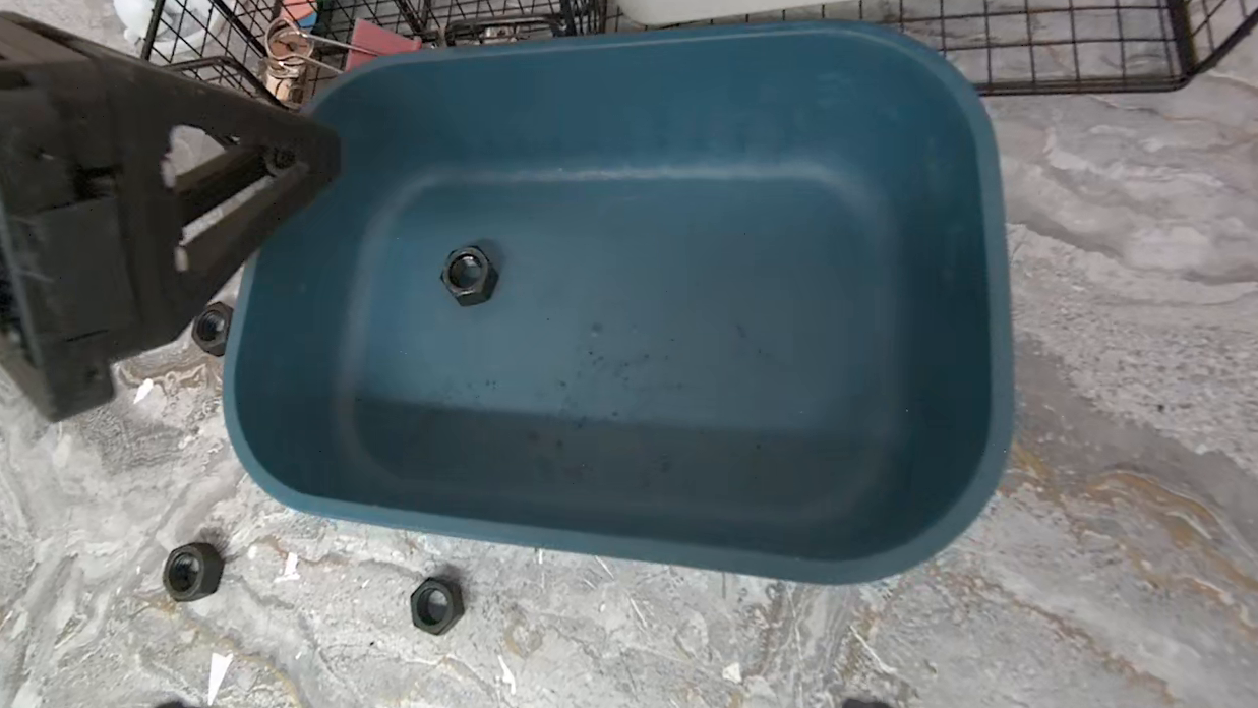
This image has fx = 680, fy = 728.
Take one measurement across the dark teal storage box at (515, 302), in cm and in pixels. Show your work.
Physical size ≈ 25.3 cm
Opposite edges: (239, 302), (1007, 302)
Size in the image = 1007 − 239 = 768 px
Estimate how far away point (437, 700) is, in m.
0.260
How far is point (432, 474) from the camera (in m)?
0.283
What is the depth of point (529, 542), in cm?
20.1
